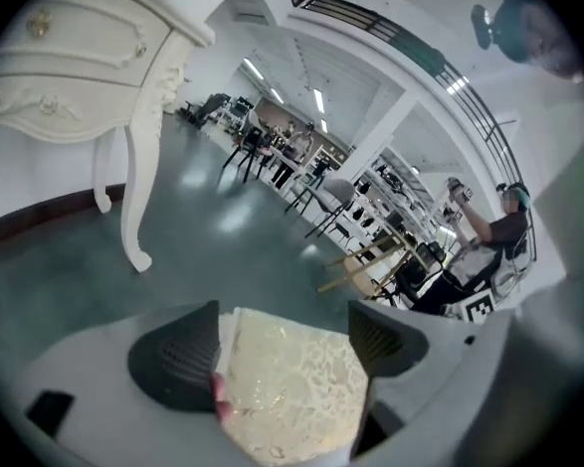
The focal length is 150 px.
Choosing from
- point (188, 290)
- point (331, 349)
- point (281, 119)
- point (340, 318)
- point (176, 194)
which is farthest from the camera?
point (281, 119)

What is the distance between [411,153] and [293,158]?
9.457 feet

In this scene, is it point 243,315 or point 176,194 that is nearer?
point 243,315

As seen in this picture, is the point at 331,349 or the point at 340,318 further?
the point at 340,318

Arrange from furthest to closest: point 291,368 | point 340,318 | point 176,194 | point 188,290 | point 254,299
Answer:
point 340,318, point 176,194, point 254,299, point 188,290, point 291,368

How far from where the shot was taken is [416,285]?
1673 mm

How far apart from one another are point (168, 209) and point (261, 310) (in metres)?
0.783

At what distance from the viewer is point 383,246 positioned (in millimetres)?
2636

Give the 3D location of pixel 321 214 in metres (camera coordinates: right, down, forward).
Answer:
(0.422, -0.273, 2.080)

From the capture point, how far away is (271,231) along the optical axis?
1310mm

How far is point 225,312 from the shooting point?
575 mm

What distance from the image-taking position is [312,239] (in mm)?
1753

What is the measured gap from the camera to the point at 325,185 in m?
1.839

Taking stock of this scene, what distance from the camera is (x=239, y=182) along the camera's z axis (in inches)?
63.73

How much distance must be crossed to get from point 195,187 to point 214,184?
23.6 centimetres

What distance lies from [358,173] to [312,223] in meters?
0.930

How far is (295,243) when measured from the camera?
143.0cm

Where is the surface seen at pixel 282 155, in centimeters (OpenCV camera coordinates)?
(-16.9, -137.2, 243.1)

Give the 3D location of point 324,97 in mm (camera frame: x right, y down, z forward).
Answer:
(957, -3812, 3278)

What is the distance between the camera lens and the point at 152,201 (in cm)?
66.8

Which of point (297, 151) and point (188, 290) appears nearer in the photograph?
point (188, 290)

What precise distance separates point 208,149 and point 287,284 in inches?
81.40

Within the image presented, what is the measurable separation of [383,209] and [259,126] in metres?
2.008
